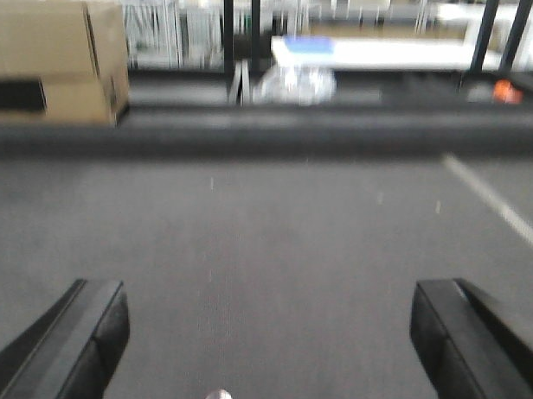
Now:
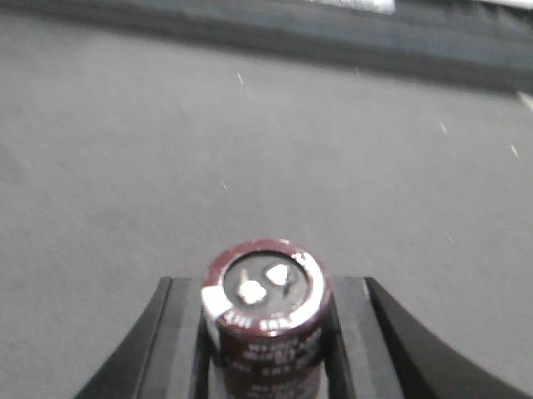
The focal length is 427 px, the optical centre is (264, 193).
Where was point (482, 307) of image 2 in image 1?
hidden
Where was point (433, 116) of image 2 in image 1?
[372, 188]
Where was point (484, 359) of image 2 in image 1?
hidden
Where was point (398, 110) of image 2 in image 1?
[343, 188]
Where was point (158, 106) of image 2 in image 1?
[149, 220]
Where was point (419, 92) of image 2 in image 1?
[359, 170]
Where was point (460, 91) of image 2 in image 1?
[393, 163]
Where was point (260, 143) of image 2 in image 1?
[234, 236]
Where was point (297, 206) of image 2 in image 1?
[268, 283]
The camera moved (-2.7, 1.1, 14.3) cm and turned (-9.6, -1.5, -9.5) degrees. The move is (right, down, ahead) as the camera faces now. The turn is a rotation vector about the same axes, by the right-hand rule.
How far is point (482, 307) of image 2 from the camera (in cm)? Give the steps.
In image 1: hidden, so can't triangulate
Depth: about 39.3 cm
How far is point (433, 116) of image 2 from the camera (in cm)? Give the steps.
In image 1: (372, 188)
Lens distortion: small
Without the rotation = (372, 188) rotated by (9.6, 1.5, 9.5) degrees = (391, 135)
Parallax in x = 391 - 433 = -42 px
Pixels from centre = 391 - 264 = 127 px
Depth = (focal length * move right - pixels from centre * move ahead) / parallax = (427 * (-2.7) - 127 * 14.3) / (-42) = (-1152.9 - 1816.1) / (-42) = -2969 / (-42) = 70.7 cm
